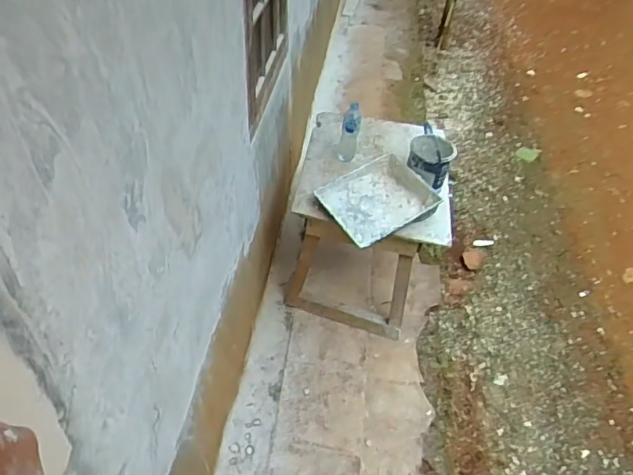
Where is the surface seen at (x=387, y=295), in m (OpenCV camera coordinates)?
(0.316, 0.257, 2.265)

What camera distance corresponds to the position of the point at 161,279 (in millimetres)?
893

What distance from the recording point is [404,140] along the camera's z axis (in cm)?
211.1

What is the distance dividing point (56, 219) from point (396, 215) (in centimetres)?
128.4

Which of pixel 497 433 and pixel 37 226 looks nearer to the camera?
pixel 37 226

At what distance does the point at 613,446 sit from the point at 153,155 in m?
1.98

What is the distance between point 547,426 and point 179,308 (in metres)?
1.57

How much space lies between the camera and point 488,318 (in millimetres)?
2292

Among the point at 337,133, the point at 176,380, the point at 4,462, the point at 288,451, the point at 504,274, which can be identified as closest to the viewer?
the point at 4,462

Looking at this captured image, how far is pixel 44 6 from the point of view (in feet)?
1.62

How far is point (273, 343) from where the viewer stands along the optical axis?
193.9 cm

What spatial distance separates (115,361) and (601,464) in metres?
1.85

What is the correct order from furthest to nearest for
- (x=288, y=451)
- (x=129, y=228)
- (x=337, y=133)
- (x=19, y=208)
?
(x=337, y=133), (x=288, y=451), (x=129, y=228), (x=19, y=208)

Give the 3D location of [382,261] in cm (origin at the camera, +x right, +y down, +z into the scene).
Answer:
(29.7, 10.7, 227.4)

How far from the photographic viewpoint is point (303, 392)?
1794mm

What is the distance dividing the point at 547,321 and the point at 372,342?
86.0 cm

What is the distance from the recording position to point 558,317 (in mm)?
2326

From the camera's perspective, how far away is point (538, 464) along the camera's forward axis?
1.81 m

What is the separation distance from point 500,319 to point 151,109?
76.64 inches

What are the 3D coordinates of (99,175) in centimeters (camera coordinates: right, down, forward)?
(-27.5, -7.8, 64.1)

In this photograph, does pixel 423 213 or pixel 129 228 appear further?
pixel 423 213

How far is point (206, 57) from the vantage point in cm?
99.8

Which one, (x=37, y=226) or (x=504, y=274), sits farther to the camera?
(x=504, y=274)
